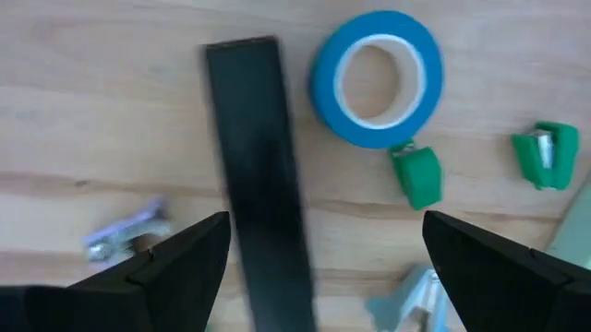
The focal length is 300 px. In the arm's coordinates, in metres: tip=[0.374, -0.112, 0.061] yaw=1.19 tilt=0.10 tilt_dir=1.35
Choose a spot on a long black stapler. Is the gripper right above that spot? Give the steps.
Long black stapler: pixel (258, 175)
Going straight down, the gripper lands at: (304, 164)
Gap right in the picture ≈ -0.024 m
Gap up in the picture ≈ 0.010 m, ignoring height (the point only appears below the landing spot because of the viewpoint)
Picture right, in the arm's axes = (cos(yaw), sin(yaw)) = (cos(1.19), sin(1.19)) = (0.372, 0.928)
Picture up, in the arm's axes = (-sin(yaw), cos(yaw)) = (-0.928, 0.372)
Move = gap right * picture right + gap up * picture up = -0.024 * (0.372, 0.928) + 0.010 * (-0.928, 0.372) = (-0.018, -0.019) m
Target = tip + move = (0.374, -0.112) + (-0.018, -0.019) = (0.356, -0.131) m
Distance to move = sqrt((-0.018)^2 + (-0.019)^2) = 0.026 m
Lined up (within 0.02 m)? 0.026 >= 0.02, so no
